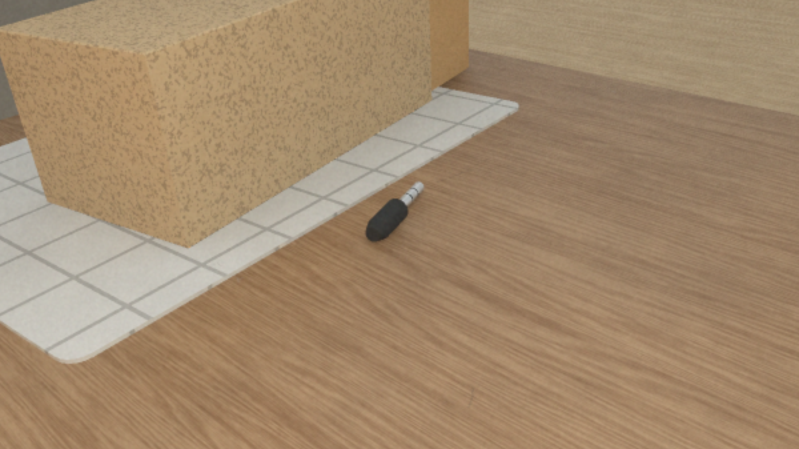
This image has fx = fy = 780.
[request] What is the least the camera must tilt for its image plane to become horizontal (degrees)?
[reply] 62°
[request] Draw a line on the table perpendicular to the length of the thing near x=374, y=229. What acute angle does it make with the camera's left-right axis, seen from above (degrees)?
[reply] 26°
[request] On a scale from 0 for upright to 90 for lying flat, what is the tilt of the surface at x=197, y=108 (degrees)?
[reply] 0°
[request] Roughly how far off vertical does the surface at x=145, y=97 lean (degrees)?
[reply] 0°
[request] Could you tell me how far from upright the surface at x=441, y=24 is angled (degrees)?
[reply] 0°
